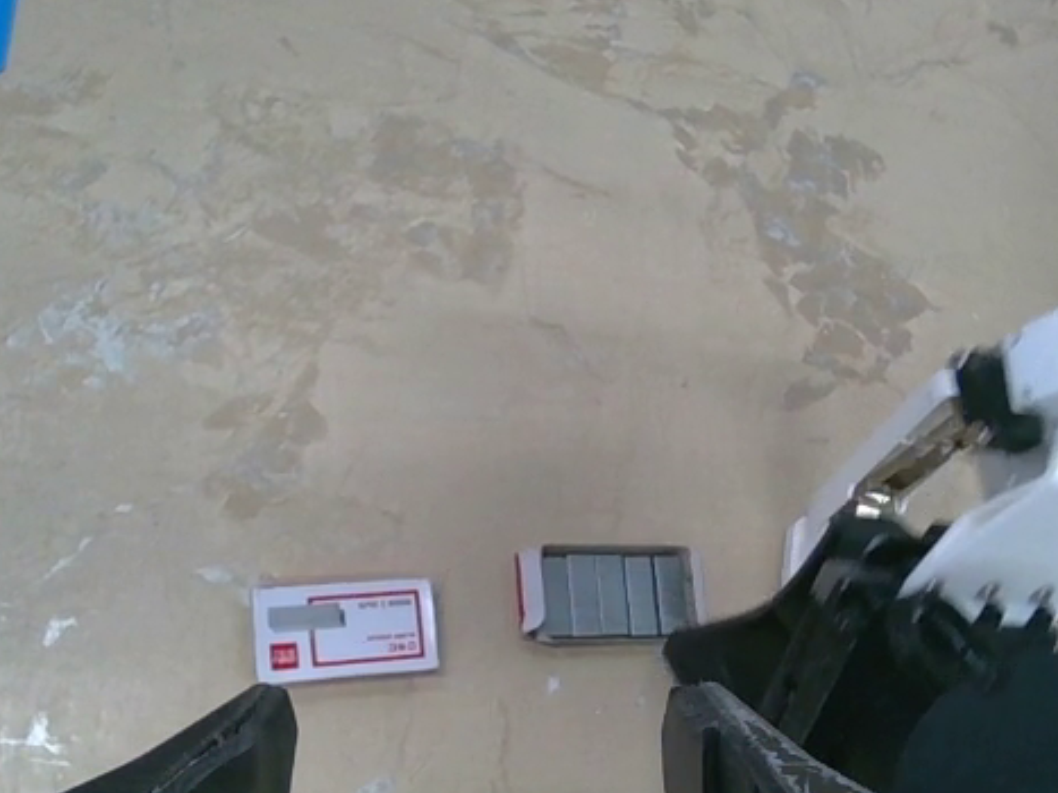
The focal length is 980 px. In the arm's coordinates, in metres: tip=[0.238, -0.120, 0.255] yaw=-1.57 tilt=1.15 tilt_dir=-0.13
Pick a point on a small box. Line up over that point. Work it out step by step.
Small box: pixel (338, 628)
Spot straight below the gripper: (341, 791)
Gap right in the picture ≈ -0.006 m
Gap up in the picture ≈ 0.059 m
Picture right, in the arm's axes = (cos(yaw), sin(yaw)) = (cos(-1.57), sin(-1.57)) = (0.001, -1.000)
Picture up, in the arm's axes = (-sin(yaw), cos(yaw)) = (1.000, 0.001)
Move = gap right · picture right + gap up · picture up = -0.006 · (0.001, -1.000) + 0.059 · (1.000, 0.001) = (0.059, 0.006) m
New position = tip + move = (0.238, -0.120) + (0.059, 0.006) = (0.297, -0.114) m
Distance to move = √(0.059² + 0.006²) = 0.059 m
Lined up before the move (within 0.02 m)? 0.059 ≥ 0.02, so no
